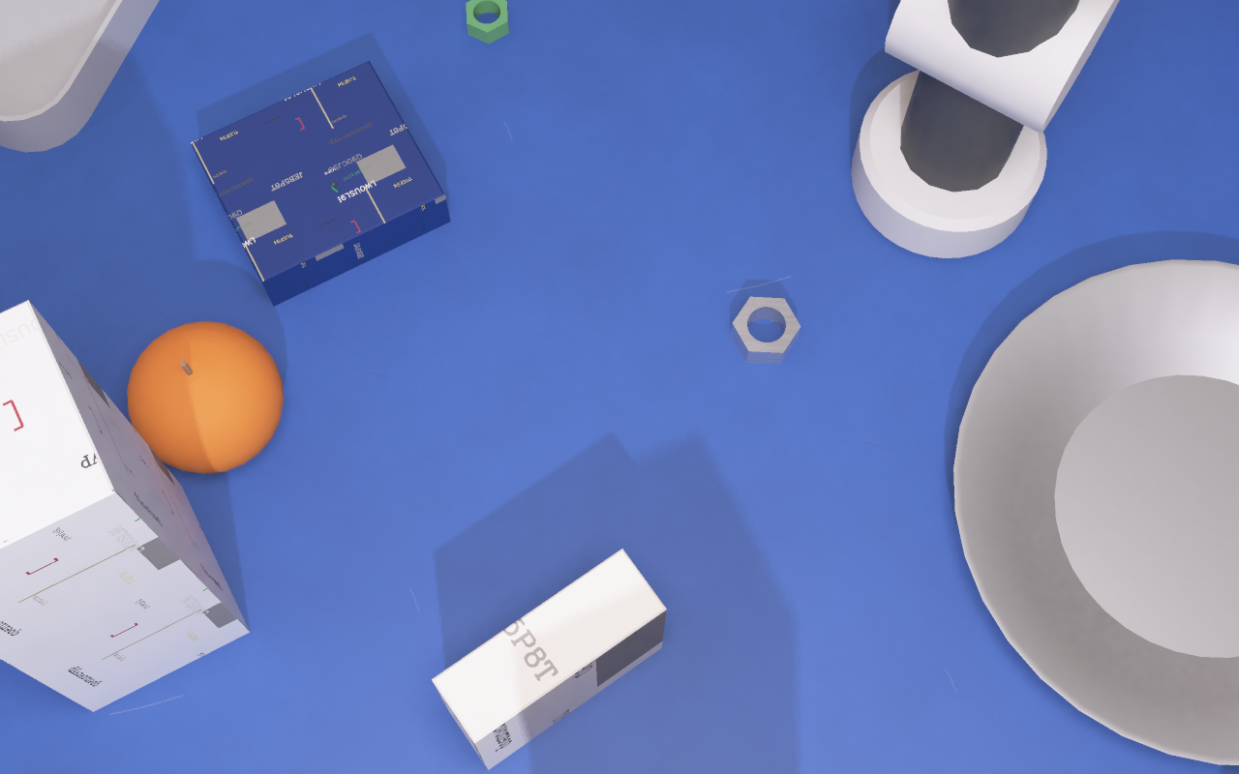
Estimate the distance from the camera to point (1142, 683). Use centimetres. Number only.

67.3

Estimate the camera's range to the box at (322, 182). Use centimetres. Number only.

73.2

is the camera less than 40 centimeters away from the nut at (770, 312)
Return a boolean.

False

